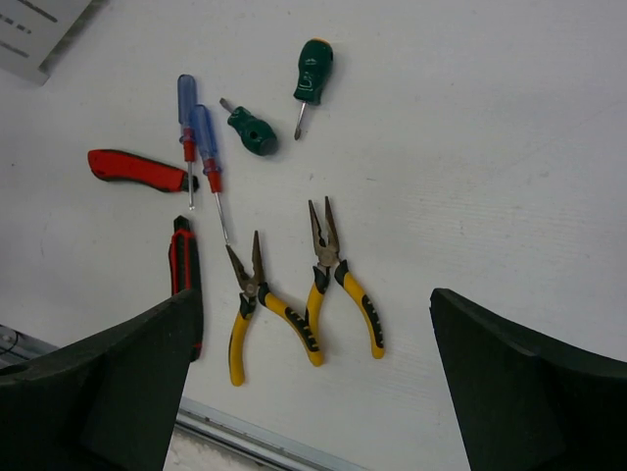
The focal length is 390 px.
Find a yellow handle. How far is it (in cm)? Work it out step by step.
Position in the image: (268, 299)
Opposite edges: (260, 284), (322, 359)
Size in the image = √((322 − 260)² + (359 − 284)²) = 97 px
Actual size ≈ 9.6 cm
Distance from the camera = focal length × actual size ÷ size in the image = 390 × 9.6 ÷ 97 = 38.6 cm
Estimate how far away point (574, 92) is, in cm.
32.2
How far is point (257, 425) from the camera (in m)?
0.400
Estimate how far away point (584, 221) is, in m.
0.314
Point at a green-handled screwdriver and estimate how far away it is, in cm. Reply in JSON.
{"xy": [316, 54], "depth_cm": 37.3}
